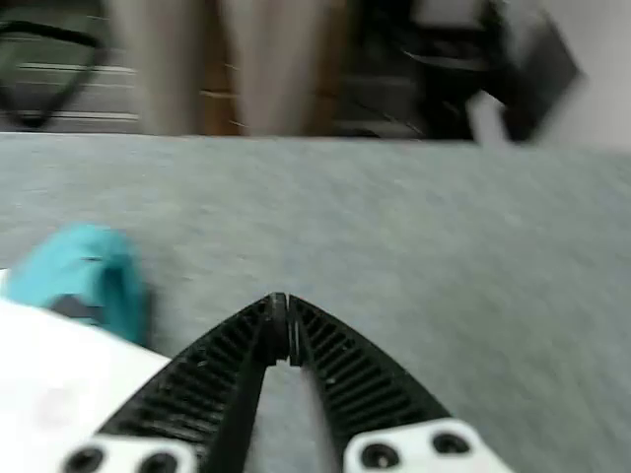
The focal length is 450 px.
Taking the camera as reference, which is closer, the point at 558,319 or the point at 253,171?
the point at 558,319

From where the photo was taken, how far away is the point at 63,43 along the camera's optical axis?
5.655ft

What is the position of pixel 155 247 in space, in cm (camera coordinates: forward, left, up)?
(46.4, 15.4, -1.7)

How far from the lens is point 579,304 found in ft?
1.348

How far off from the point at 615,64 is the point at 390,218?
68.9 centimetres

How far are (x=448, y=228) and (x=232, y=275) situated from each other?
8.82 inches

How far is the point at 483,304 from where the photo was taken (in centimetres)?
41.4

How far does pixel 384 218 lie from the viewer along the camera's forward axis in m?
0.470

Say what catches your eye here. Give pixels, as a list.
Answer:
- teal shirt [90,281]
- white cloth [59,395]

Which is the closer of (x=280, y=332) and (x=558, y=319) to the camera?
(x=280, y=332)

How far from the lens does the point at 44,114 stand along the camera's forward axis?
58.66 inches

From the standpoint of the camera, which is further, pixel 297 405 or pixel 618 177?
pixel 618 177

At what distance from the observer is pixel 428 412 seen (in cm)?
8.4

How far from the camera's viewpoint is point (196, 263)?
0.451m

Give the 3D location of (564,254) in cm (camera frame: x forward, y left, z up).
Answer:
(43.8, -25.3, -2.2)

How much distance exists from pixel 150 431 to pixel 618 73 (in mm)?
1026

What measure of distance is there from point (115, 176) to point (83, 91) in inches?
50.97

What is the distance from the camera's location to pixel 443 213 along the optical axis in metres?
0.469
